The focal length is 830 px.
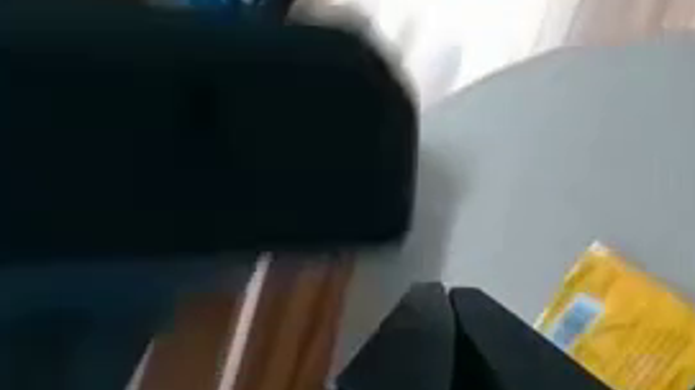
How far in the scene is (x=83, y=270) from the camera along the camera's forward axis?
8.7cm

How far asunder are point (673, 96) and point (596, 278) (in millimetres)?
82

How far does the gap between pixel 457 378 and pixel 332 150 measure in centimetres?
2.9

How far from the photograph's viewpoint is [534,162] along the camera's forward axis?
35.6cm

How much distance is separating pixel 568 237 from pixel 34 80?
0.888ft

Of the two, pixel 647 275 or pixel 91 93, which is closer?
pixel 91 93

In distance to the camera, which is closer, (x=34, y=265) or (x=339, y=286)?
(x=34, y=265)

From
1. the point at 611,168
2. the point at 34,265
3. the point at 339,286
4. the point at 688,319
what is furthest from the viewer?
the point at 339,286

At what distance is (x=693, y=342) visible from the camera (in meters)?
0.262

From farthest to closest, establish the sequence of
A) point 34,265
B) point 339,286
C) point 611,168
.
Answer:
point 339,286
point 611,168
point 34,265

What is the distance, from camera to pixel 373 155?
9.9cm

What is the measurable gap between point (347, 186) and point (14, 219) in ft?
0.119

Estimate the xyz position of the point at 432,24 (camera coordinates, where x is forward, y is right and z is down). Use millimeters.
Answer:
(461, 48, -95)

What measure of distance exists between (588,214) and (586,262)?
0.027 metres

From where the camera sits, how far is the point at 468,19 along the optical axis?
0.439 meters

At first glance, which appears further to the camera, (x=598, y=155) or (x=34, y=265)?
(x=598, y=155)

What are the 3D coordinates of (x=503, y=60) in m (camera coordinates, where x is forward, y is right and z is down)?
(0.403, 0.077, -0.066)

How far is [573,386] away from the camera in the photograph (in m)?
0.076

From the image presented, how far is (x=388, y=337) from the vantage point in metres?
0.088

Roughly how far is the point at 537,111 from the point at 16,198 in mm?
314

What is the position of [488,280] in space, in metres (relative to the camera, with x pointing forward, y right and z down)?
(0.342, 0.059, 0.035)

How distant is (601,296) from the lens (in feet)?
0.957

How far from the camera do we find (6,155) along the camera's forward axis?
8.0 cm
